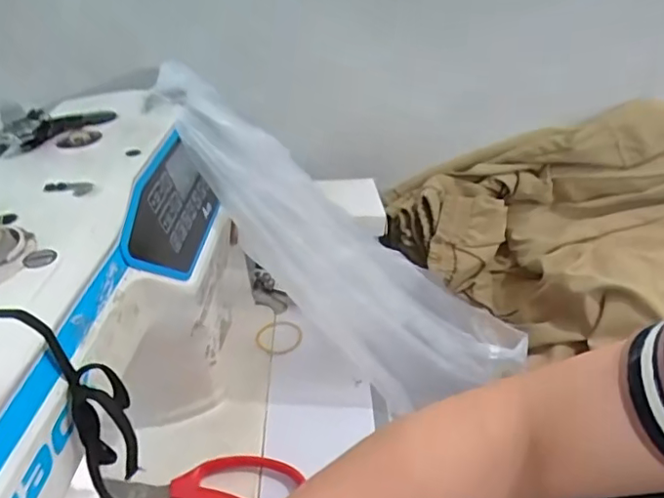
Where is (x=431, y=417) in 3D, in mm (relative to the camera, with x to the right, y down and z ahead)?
(53, 89, 298)

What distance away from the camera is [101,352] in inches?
9.93

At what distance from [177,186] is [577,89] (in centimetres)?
54.5

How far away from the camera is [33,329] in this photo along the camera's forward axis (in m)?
0.208

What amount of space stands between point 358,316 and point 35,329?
263mm

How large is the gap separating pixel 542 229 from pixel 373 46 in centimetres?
35.3

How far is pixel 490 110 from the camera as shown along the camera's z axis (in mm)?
756

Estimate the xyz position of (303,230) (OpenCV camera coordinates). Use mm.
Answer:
(-21, -13, 409)

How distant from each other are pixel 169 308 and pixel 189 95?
162mm

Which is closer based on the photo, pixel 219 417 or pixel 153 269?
pixel 153 269

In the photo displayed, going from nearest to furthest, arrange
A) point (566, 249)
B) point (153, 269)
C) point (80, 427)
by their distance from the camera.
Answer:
1. point (80, 427)
2. point (153, 269)
3. point (566, 249)

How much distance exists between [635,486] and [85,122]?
0.369 m

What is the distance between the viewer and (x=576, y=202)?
754 mm

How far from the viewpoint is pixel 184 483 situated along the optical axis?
38.1 centimetres

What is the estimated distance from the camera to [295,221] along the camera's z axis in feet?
1.331

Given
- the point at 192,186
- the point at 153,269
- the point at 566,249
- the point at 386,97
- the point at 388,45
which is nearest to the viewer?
the point at 153,269

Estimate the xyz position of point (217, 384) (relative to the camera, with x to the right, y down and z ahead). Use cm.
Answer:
(-9.0, 10.6, 44.0)

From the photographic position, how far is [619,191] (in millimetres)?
739

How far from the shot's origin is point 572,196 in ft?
2.452

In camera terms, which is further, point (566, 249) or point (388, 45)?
point (566, 249)

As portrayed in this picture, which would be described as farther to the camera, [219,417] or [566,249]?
[566,249]

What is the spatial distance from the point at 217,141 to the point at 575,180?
1.720 feet

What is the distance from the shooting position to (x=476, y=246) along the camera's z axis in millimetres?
710
